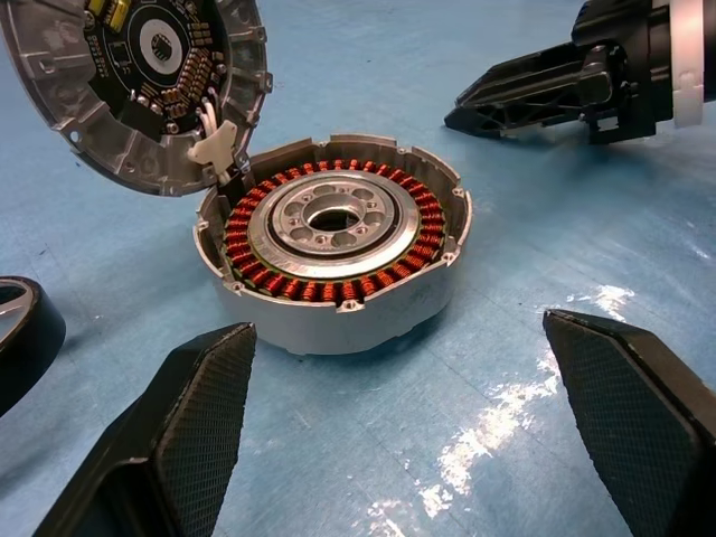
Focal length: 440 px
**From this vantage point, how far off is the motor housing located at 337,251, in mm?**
143mm

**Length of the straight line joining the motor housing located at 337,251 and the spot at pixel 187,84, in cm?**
7.6cm

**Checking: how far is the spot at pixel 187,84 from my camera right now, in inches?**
5.7in

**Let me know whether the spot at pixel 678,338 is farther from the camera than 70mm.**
yes

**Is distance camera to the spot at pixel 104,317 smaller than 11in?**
yes

